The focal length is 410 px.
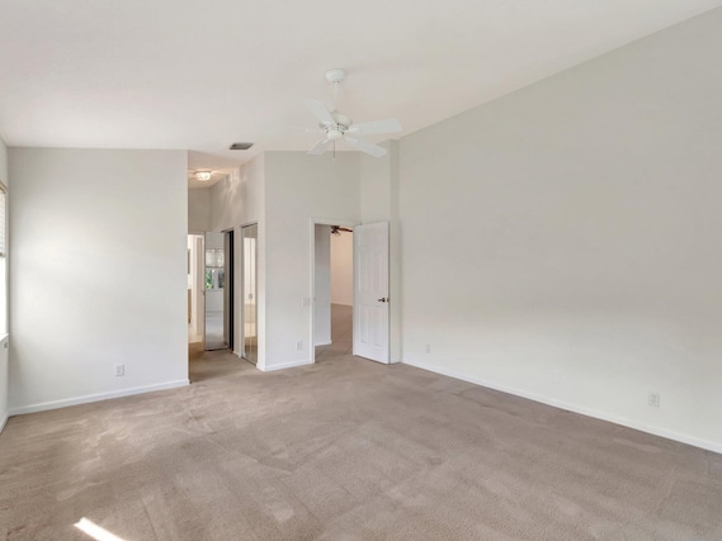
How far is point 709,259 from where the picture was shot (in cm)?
298

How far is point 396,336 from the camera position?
5841mm

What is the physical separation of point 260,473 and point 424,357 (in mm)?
3131

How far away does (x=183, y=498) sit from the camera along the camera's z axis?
250 centimetres

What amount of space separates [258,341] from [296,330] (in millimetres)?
535

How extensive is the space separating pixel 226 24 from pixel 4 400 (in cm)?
381

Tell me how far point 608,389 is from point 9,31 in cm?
490

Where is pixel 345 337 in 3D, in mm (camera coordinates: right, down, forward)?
(-287, 1303, 7996)

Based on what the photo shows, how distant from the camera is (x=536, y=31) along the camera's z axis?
3.00m

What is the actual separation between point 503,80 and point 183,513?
426cm

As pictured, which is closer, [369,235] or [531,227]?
[531,227]

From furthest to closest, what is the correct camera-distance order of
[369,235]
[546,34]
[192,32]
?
[369,235] → [546,34] → [192,32]

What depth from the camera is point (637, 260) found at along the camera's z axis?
133 inches

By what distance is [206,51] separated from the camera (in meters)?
2.75

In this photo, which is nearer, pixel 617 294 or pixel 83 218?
pixel 617 294

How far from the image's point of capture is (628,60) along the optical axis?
11.1 ft

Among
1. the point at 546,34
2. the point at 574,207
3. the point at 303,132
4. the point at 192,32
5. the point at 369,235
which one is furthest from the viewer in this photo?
the point at 369,235

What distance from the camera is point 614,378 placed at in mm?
3512

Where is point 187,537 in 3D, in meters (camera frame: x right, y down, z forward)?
(-0.88, 1.37, 2.14)

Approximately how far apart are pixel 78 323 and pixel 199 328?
375 cm

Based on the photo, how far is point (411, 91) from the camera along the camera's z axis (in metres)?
3.89

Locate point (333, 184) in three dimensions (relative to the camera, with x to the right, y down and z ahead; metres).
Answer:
(-0.40, -1.26, 6.01)

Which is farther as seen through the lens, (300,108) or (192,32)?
(300,108)
